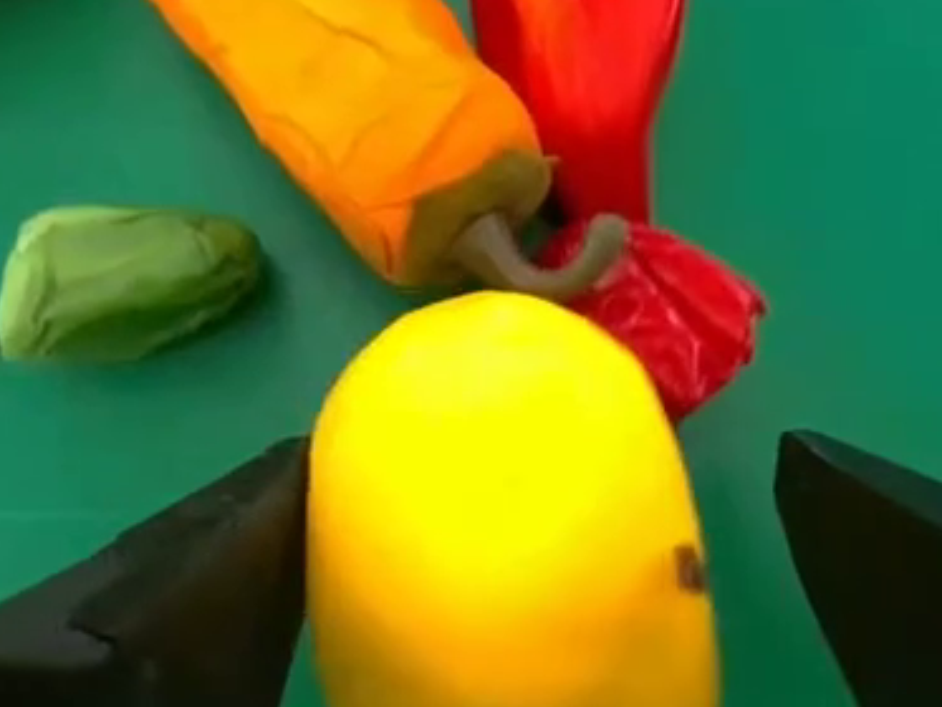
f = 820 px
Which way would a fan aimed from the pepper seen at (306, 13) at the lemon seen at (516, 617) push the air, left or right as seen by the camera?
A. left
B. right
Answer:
B
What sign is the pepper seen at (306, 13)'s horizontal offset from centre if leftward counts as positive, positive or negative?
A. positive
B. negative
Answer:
A
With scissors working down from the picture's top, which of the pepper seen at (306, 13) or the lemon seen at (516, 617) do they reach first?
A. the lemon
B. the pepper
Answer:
B
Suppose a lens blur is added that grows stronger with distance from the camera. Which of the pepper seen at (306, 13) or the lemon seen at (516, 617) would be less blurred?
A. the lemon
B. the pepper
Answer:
A
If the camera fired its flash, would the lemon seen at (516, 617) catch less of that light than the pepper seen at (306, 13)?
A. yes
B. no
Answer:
B
